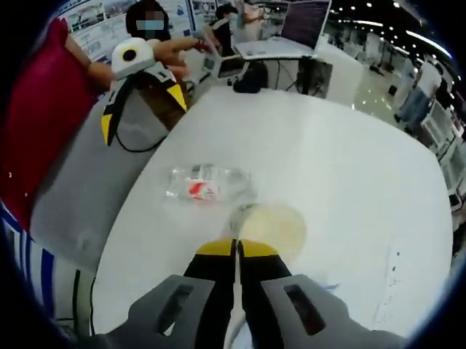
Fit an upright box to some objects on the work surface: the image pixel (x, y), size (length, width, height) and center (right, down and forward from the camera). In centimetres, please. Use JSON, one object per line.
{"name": "clear plastic bottle", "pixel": [208, 182], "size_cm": [15.9, 7.6, 5.4], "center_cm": [-4.8, 0.9, 26.0]}

